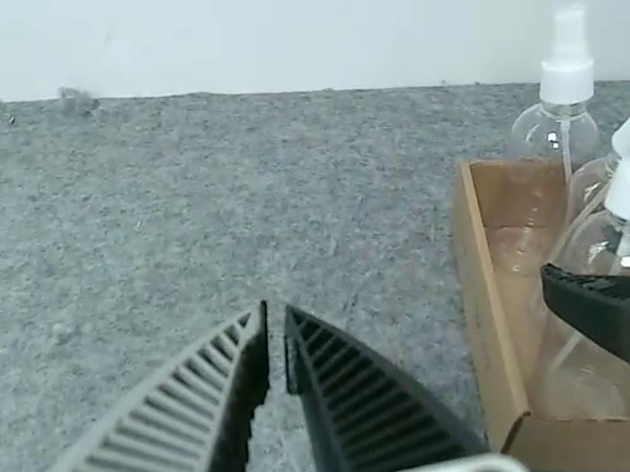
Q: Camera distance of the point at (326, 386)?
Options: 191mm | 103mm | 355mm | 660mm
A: 103mm
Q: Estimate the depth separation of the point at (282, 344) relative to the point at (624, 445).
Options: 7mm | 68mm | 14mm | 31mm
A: 68mm
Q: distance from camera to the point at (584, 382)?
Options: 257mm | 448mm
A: 257mm
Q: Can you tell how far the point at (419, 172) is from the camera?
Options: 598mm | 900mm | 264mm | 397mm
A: 397mm
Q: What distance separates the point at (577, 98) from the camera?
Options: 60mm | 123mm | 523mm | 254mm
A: 254mm
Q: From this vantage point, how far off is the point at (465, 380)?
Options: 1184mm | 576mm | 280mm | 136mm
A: 280mm
